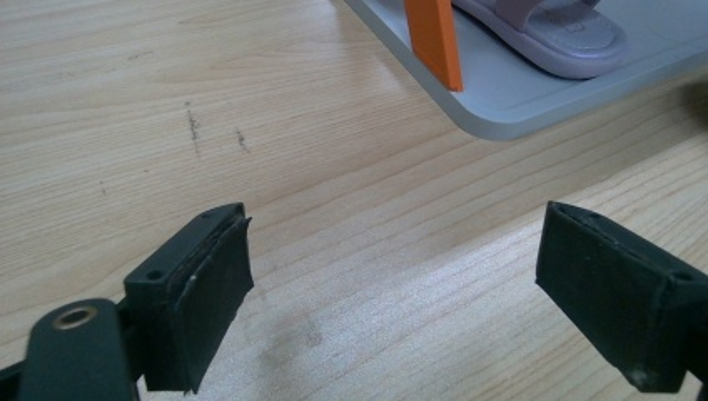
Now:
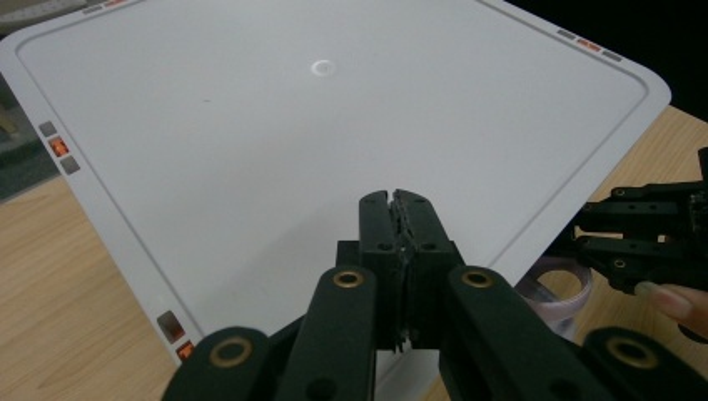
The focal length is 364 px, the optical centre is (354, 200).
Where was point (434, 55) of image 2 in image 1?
out of view
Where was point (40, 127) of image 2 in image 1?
out of view
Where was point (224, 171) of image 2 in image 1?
out of view
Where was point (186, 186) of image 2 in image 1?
out of view
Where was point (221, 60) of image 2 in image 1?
out of view
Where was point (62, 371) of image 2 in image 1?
[202, 18]
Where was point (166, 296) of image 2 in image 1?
out of view
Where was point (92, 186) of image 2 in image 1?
out of view
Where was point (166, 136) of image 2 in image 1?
out of view
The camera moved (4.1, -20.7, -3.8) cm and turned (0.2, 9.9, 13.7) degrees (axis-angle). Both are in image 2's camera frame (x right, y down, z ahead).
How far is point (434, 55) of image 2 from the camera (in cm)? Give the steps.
Same point in image 1: out of view, so can't triangulate
Estimated depth: about 18.9 cm
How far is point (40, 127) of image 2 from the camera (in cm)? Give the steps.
Same point in image 1: out of view, so can't triangulate
Estimated depth: about 14.9 cm
